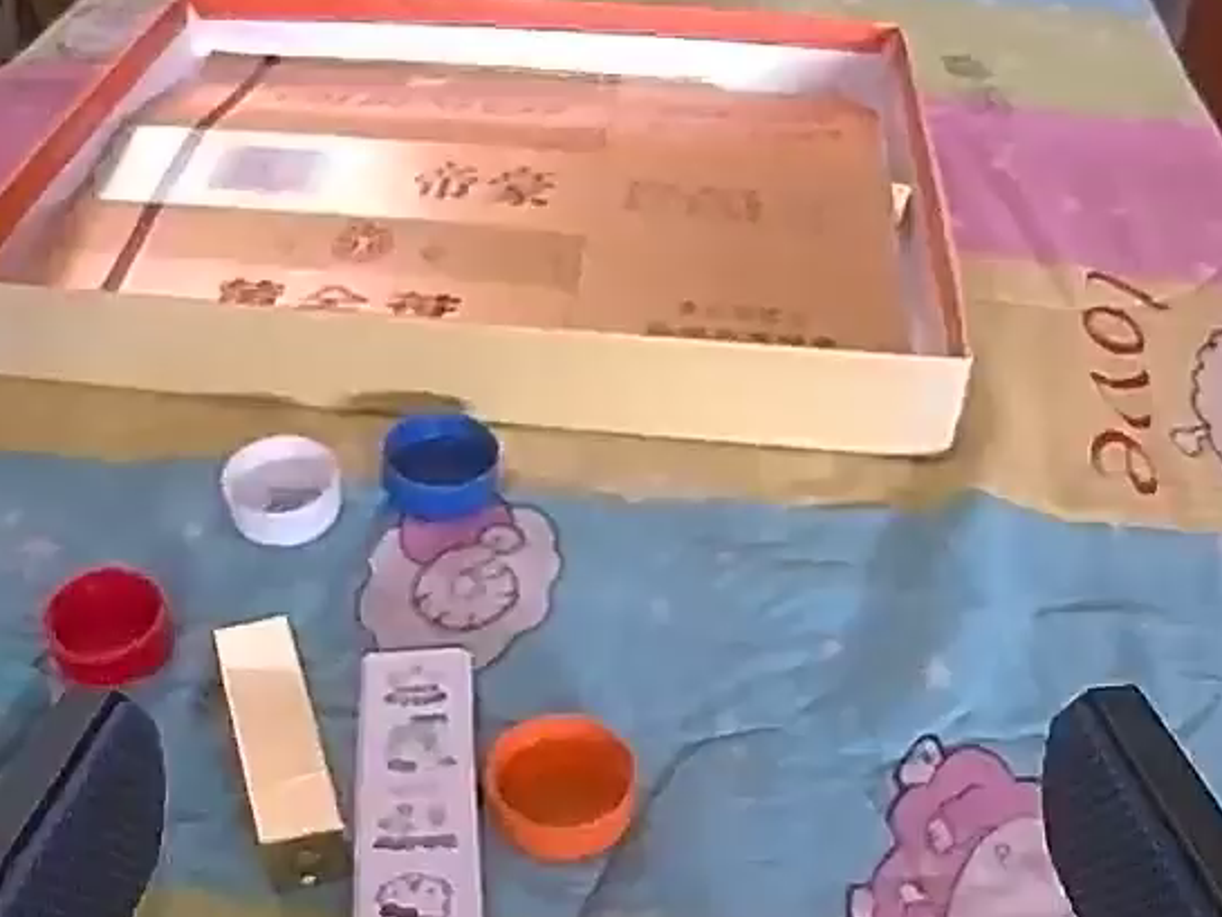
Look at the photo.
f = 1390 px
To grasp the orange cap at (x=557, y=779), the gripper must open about 31mm.
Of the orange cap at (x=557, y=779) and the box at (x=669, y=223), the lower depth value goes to the orange cap.
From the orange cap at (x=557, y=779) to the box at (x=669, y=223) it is 227mm.
